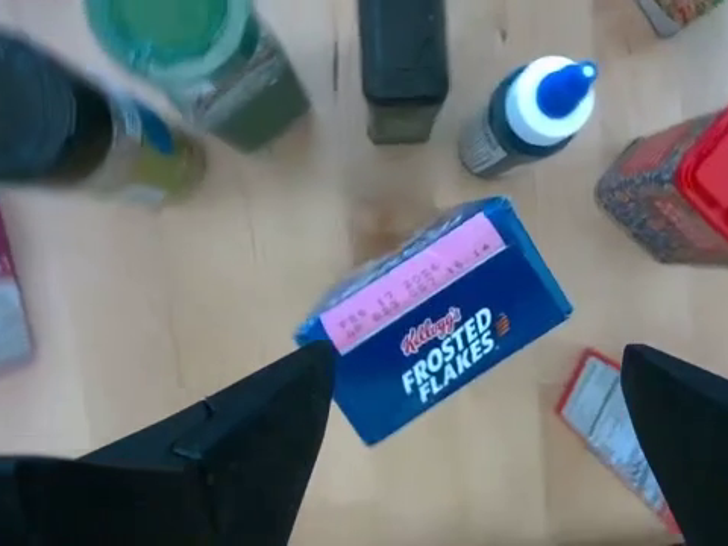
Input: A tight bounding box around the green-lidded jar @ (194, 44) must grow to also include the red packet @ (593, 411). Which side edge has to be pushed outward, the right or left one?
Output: right
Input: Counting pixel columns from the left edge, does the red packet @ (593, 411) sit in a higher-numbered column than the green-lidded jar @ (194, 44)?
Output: yes
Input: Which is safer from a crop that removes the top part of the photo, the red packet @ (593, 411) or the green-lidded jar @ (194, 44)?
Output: the red packet
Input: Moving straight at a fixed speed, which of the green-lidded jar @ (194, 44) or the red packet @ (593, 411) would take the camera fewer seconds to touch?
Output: the green-lidded jar
